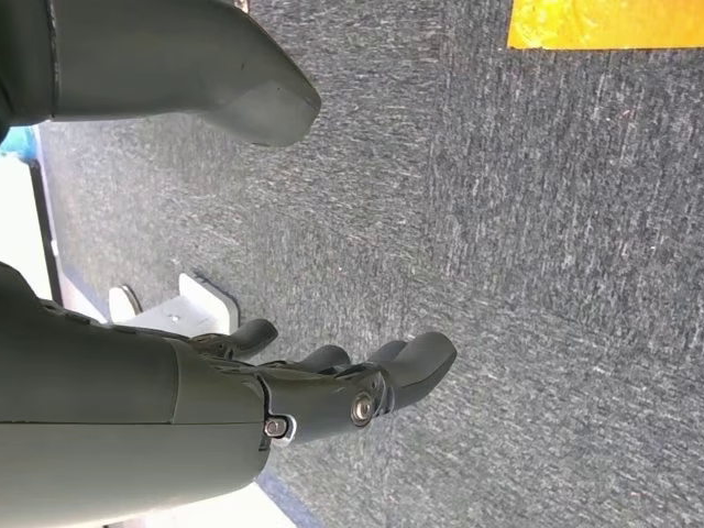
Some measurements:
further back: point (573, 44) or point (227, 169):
point (227, 169)
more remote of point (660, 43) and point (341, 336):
point (341, 336)
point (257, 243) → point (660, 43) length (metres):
0.92
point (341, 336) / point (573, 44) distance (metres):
0.69
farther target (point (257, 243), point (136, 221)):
point (136, 221)
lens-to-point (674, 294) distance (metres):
0.56
